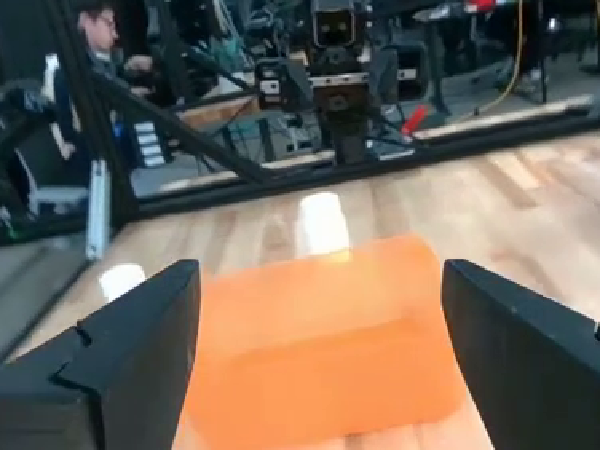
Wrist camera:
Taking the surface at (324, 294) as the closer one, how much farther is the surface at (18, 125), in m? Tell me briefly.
0.499 metres farther.
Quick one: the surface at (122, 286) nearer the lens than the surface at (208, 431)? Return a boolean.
False
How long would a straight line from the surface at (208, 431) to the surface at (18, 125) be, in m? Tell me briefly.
Looks like 0.810 metres.
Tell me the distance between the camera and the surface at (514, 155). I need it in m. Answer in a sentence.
I'd say 0.706 metres.
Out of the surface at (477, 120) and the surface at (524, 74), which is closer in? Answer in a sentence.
The surface at (477, 120) is nearer.
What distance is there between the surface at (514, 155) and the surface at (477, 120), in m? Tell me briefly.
Best guess: 0.155 metres.
